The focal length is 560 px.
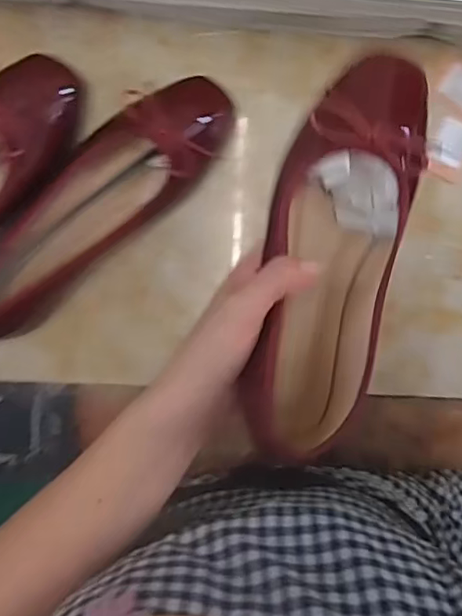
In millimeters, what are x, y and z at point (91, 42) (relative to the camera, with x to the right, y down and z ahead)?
(-104, -202, 424)

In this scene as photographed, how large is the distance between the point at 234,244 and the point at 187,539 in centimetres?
20.5

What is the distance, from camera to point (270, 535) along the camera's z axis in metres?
0.325

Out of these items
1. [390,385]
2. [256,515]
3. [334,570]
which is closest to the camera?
[334,570]

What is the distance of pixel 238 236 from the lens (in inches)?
17.07

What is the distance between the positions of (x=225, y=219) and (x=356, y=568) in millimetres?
253

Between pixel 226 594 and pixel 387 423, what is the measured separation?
0.204 m

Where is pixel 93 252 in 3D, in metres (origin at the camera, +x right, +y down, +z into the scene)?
(-0.095, -0.042, 0.415)

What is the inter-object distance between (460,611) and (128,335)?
28.7 centimetres

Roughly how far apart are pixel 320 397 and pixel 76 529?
0.154 metres

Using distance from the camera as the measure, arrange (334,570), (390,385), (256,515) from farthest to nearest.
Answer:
(390,385) > (256,515) > (334,570)

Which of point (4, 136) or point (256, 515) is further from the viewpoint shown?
point (4, 136)

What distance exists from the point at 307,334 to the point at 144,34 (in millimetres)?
263

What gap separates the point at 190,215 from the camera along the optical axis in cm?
43.3

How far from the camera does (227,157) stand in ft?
1.372

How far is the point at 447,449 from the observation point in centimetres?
44.8

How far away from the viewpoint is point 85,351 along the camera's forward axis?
17.76 inches

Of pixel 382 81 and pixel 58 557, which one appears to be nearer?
pixel 382 81

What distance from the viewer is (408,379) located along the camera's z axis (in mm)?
439

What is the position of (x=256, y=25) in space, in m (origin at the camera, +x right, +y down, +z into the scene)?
(0.020, -0.221, 0.417)

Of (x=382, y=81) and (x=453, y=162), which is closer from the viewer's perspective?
(x=382, y=81)

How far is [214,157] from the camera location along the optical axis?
1.371ft

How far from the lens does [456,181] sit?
42.2 centimetres
